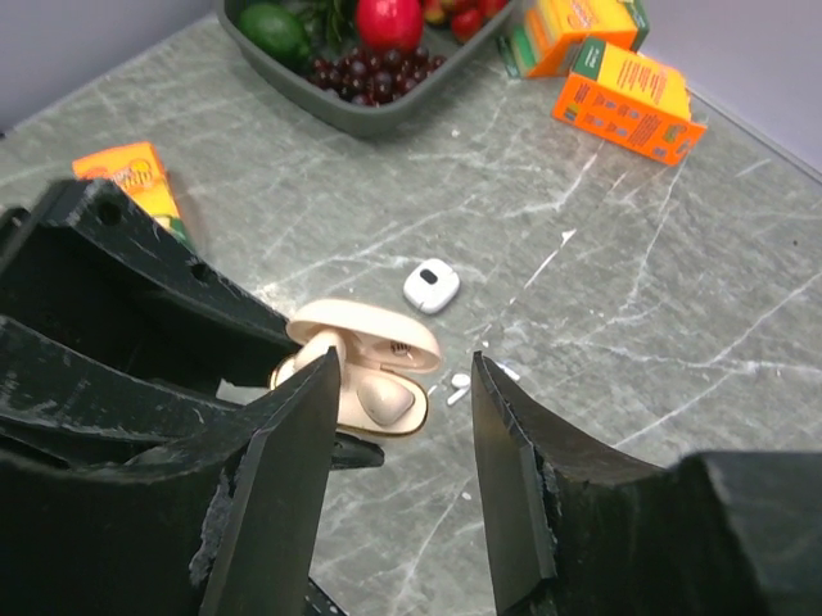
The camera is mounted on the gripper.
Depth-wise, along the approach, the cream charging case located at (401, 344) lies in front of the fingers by 1.6 cm.
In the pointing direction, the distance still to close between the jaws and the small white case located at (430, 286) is 24.5 cm.
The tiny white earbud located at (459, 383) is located 33.0 cm from the end effector's fingertips.
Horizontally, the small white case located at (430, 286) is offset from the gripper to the right.
